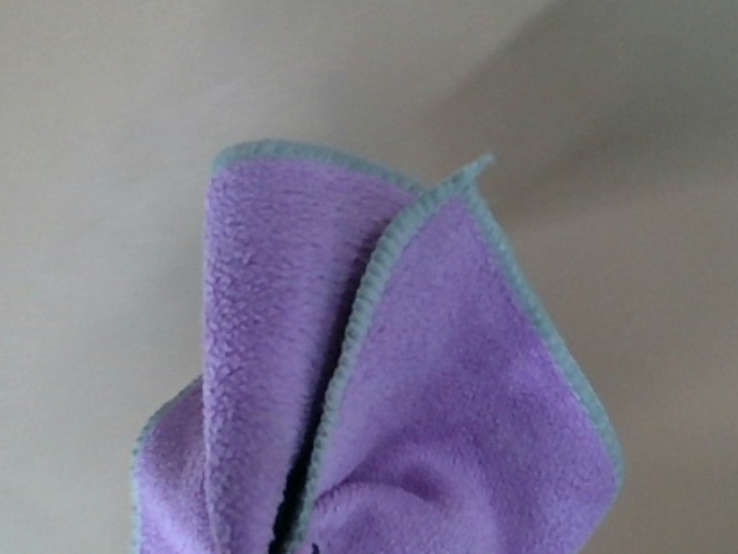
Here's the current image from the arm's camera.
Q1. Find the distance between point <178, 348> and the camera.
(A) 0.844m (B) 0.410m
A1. (B)

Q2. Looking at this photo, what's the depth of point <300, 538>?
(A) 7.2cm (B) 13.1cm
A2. (B)

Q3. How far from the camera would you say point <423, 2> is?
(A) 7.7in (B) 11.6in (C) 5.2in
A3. (B)

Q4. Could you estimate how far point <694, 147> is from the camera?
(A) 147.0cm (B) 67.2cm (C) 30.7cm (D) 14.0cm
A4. (C)

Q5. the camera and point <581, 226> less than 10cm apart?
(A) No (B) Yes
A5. (A)

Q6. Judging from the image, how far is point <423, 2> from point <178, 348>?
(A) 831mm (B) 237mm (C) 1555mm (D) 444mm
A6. (B)

